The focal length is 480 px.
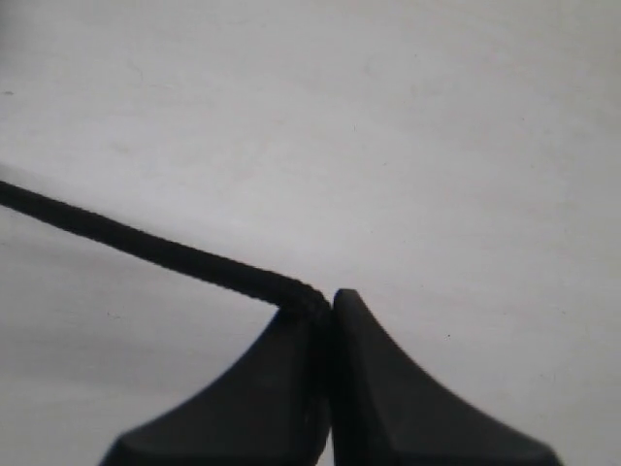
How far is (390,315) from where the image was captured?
347 mm

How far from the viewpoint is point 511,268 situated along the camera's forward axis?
1.305 ft

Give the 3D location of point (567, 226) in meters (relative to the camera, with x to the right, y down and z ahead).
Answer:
(0.228, 0.011, 0.426)

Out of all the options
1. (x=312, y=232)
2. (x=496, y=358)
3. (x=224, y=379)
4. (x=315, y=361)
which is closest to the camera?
(x=224, y=379)

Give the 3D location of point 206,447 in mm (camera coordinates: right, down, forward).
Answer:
(-11, 26, 54)

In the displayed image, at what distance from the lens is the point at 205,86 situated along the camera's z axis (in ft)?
0.949

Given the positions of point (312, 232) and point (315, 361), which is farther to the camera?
point (312, 232)

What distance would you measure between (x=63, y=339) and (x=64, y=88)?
0.134 meters

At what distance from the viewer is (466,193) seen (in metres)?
0.377

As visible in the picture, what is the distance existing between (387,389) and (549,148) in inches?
15.88

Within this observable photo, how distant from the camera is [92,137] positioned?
264mm

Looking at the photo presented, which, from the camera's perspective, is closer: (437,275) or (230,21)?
(230,21)

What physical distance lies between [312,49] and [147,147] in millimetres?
127

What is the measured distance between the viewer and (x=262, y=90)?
30.4 centimetres

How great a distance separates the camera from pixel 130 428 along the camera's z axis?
273 millimetres

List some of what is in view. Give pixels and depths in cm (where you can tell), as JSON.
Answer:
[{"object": "pale table", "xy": [389, 116], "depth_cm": 34.5}, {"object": "cord", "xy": [147, 247]}]

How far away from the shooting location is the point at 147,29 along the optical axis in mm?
276
